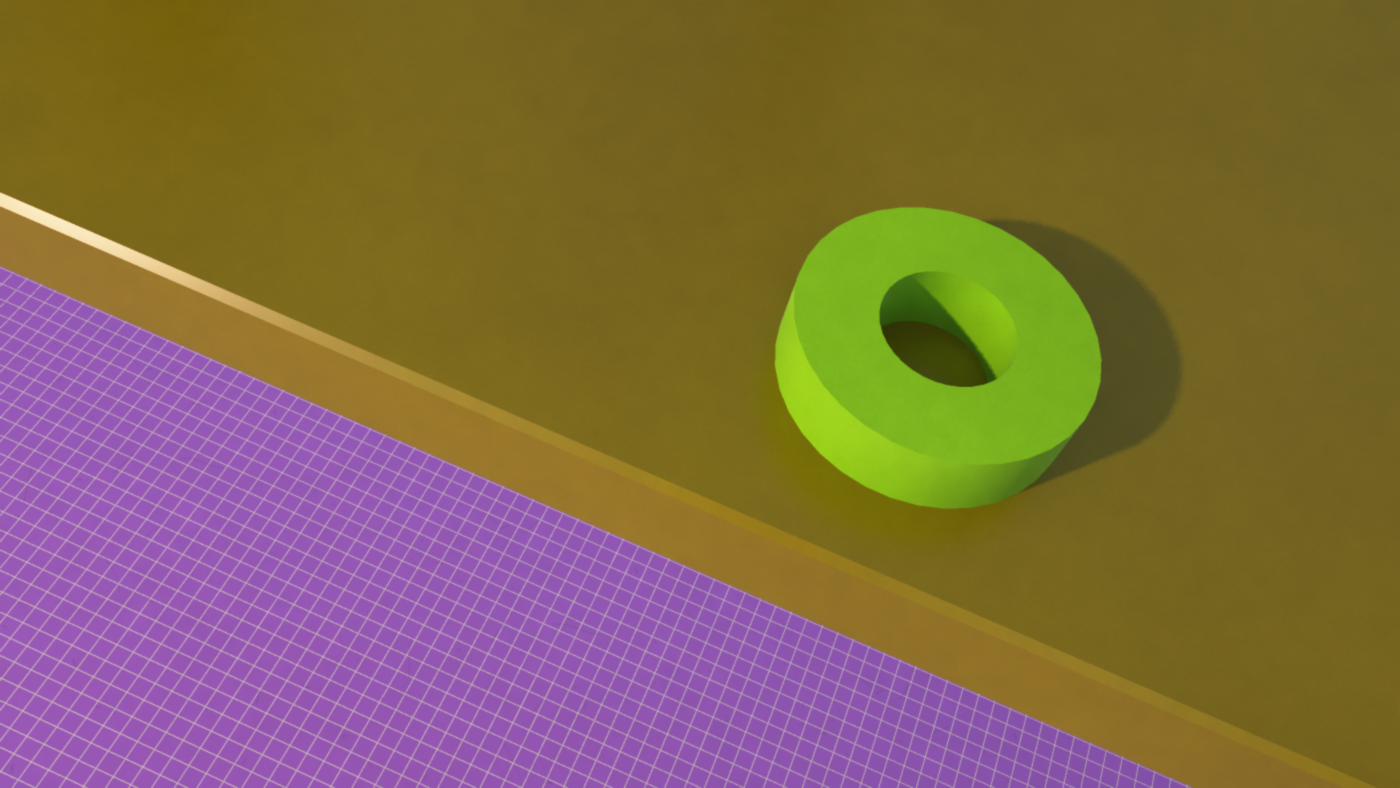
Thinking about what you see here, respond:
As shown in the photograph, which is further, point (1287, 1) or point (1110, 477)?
point (1287, 1)

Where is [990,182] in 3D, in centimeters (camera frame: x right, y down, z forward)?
(7.7, -5.6, 34.3)

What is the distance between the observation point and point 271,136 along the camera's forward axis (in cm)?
31.0

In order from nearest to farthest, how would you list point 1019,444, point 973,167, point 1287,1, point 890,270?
point 1019,444
point 890,270
point 973,167
point 1287,1

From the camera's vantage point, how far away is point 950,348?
1.013ft

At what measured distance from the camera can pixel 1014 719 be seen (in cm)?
120.8

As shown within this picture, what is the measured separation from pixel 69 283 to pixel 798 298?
17.1 cm

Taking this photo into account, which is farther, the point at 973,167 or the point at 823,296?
the point at 973,167

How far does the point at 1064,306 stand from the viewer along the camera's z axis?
0.973 feet

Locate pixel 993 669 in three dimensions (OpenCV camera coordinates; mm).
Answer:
(64, 60, 280)

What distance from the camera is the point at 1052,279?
0.987ft

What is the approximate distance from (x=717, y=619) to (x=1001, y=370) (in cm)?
94.4

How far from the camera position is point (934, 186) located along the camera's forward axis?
13.33 inches

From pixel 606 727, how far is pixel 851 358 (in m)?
0.918

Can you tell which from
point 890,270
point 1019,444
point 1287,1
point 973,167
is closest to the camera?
point 1019,444

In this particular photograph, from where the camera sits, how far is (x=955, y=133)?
352 millimetres

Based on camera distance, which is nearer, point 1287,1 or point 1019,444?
point 1019,444

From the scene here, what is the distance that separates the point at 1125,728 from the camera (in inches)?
10.96

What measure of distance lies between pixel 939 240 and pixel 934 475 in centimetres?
6.1

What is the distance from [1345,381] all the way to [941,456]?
127 mm

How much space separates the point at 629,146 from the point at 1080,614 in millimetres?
157

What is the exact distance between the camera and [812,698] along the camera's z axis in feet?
3.890

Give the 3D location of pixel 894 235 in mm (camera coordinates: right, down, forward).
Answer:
(45, -37, 300)
